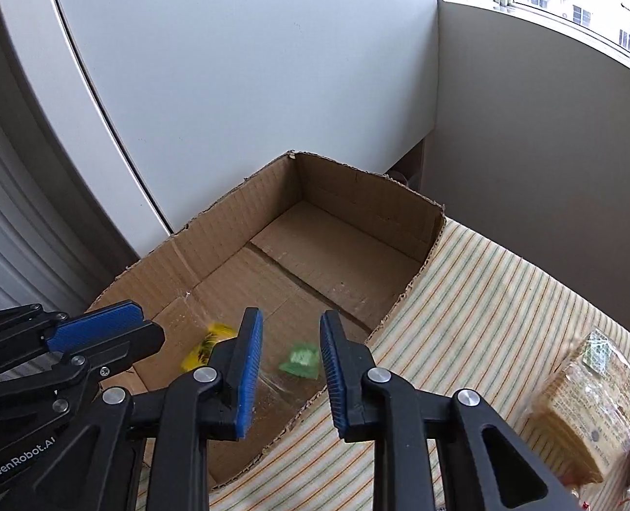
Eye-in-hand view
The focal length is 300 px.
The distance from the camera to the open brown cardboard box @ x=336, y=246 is 10.7 inches.
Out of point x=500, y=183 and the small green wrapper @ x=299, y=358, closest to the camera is the small green wrapper @ x=299, y=358.
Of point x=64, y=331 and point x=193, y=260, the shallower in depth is point x=64, y=331.
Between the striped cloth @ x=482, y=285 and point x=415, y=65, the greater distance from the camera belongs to point x=415, y=65.
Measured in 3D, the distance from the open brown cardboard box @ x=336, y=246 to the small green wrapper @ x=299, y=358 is 4.3 inches.
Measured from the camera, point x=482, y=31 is 15.3 inches away.
